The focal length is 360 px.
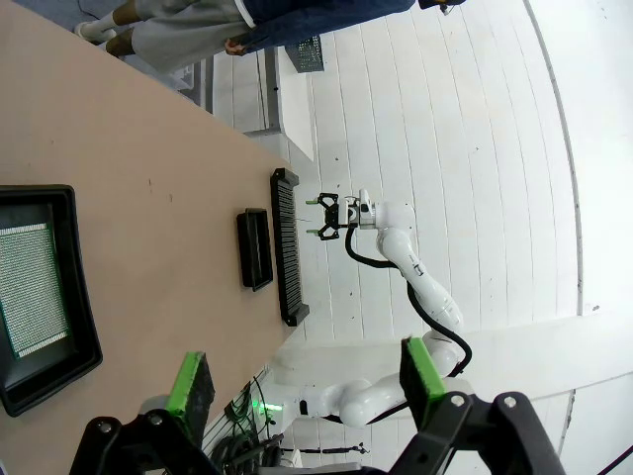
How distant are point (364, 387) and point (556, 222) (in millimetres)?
1758

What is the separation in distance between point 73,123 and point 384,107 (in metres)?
2.11

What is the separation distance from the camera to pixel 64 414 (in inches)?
10.98

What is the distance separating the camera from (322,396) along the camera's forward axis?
3.734 ft

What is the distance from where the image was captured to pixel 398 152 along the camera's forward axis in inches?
85.52

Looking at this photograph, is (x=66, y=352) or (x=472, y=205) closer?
(x=66, y=352)

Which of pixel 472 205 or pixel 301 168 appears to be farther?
pixel 301 168

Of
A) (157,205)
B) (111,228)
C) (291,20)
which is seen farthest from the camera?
(291,20)

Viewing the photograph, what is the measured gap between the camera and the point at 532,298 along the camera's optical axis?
2032 mm

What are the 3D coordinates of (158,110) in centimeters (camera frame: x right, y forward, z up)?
(-24.7, 50.6, 20.8)

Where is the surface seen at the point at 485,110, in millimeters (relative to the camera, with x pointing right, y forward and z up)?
(1108, 2030, 848)

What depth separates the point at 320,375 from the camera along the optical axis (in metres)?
2.25

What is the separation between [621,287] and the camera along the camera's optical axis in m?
1.82

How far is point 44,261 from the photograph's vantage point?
288 millimetres

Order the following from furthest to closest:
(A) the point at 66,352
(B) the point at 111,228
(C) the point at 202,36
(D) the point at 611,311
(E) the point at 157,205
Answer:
(D) the point at 611,311 → (C) the point at 202,36 → (E) the point at 157,205 → (B) the point at 111,228 → (A) the point at 66,352

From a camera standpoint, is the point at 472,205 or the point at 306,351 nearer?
the point at 472,205

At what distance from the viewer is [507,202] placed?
6.707ft

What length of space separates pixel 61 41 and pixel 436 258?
7.135ft

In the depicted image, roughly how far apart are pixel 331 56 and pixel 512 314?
2108 mm

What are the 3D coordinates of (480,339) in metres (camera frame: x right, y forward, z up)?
(1.076, 2.088, -0.639)

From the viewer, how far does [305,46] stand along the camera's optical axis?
1431 millimetres

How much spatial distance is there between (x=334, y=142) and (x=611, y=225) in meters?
2.02

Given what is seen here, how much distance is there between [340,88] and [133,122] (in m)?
2.02
